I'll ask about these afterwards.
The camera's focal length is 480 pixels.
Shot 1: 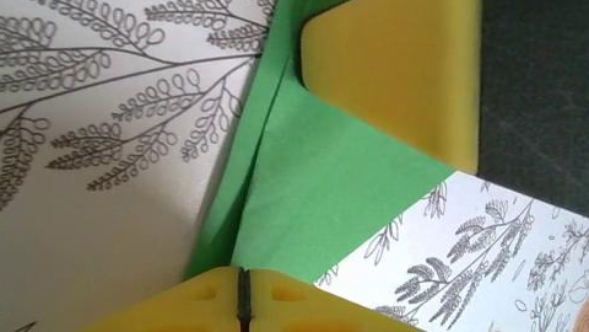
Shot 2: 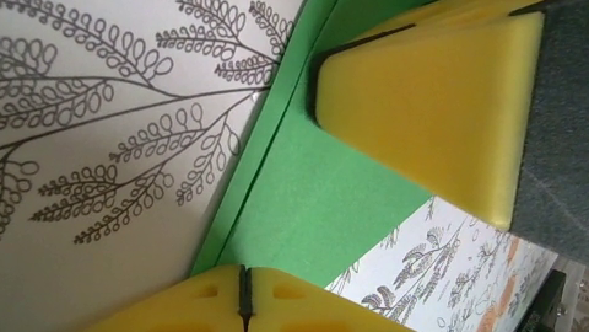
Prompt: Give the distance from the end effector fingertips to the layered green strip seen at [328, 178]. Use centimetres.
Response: 3.4

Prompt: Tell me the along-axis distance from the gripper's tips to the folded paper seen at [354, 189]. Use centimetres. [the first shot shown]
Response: 3.0

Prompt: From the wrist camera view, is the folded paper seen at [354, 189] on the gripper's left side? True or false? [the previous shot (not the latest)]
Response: false

